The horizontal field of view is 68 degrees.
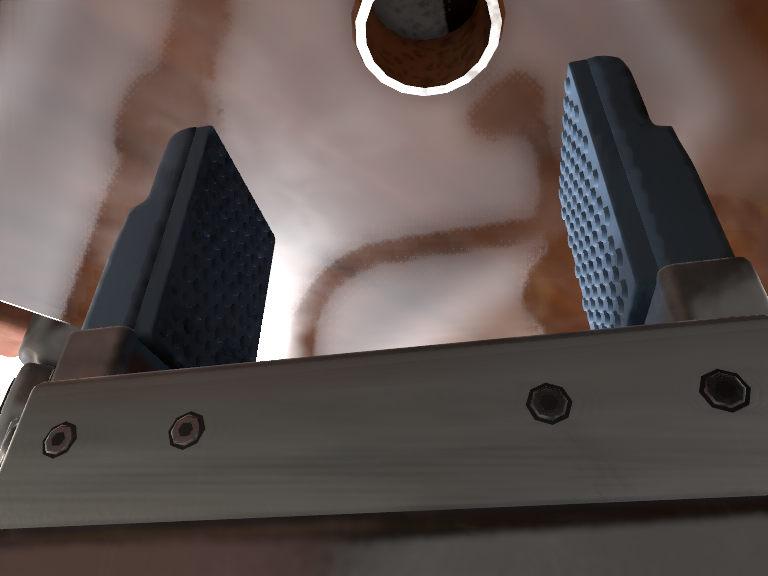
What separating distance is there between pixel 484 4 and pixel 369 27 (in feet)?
0.123

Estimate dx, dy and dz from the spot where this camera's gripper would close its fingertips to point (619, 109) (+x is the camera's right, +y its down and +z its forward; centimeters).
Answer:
(3.6, -0.2, -3.3)

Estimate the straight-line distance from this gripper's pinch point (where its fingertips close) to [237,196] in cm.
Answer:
3.7

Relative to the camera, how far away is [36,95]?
0.734ft

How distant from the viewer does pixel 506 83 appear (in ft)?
0.711

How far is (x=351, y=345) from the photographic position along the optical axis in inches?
15.03

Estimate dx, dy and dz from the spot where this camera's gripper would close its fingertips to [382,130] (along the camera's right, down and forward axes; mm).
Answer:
(-4, -37, 107)

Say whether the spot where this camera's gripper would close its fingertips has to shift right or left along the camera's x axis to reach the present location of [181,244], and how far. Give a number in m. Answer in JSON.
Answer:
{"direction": "left", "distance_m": 0.039}

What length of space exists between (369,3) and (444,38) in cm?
4.5

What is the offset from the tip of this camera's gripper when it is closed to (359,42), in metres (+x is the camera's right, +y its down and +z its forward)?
(-0.011, -0.047, 0.045)

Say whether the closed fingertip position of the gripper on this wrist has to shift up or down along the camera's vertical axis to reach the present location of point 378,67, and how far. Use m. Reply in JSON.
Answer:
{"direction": "up", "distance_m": 0.042}

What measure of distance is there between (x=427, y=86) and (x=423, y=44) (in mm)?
25

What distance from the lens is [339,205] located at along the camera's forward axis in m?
0.272

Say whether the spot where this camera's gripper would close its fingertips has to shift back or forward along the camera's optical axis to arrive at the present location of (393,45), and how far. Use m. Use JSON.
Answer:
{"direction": "forward", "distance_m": 0.067}

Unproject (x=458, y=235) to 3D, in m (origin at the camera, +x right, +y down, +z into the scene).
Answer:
(0.038, -0.027, 0.289)

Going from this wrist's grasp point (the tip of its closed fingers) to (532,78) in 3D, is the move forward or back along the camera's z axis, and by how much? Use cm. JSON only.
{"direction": "forward", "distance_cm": 8.6}

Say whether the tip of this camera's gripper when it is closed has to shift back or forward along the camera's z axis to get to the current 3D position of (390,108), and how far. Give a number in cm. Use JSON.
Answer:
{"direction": "forward", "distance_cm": 9.8}

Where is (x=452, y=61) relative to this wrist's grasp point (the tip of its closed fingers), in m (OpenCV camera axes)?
(0.020, -0.048, 0.062)

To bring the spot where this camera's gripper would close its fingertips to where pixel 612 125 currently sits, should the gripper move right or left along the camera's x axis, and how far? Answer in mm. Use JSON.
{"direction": "right", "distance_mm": 35}

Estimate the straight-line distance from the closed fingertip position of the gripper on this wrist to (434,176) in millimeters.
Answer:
131
